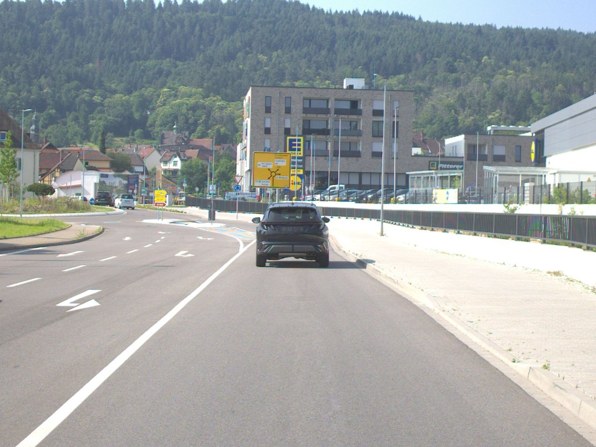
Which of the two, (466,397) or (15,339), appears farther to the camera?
(15,339)

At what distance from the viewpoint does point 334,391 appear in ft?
35.4

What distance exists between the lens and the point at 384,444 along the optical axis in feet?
27.8

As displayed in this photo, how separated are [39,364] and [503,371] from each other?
4.52 m

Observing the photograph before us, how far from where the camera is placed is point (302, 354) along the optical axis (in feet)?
44.9

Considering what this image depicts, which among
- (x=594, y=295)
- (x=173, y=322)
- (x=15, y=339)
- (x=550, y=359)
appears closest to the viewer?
(x=550, y=359)

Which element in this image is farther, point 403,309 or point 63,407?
point 403,309

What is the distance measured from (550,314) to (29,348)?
7.84 metres

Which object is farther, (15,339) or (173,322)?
(173,322)

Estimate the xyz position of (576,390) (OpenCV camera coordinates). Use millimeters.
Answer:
(2255, 1346, 10368)

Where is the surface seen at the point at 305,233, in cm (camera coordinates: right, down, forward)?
(19, 25, 3138)

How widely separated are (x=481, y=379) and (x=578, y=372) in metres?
0.88

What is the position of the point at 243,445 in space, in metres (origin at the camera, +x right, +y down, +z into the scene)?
(-0.36, 1.45, 8.42)

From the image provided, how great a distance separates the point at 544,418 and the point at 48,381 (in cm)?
437

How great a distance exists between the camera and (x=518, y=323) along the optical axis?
1712 centimetres

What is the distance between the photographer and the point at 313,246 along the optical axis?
31605 millimetres

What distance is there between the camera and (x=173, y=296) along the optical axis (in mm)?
22195

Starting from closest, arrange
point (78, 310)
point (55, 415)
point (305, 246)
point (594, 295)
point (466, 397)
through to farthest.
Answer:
point (55, 415) → point (466, 397) → point (78, 310) → point (594, 295) → point (305, 246)

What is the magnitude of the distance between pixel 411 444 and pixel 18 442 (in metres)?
2.59

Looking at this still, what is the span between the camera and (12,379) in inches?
451

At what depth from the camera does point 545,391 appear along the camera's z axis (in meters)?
10.9

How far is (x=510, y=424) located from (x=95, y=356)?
5.28m

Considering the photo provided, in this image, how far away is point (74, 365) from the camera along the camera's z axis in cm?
1230
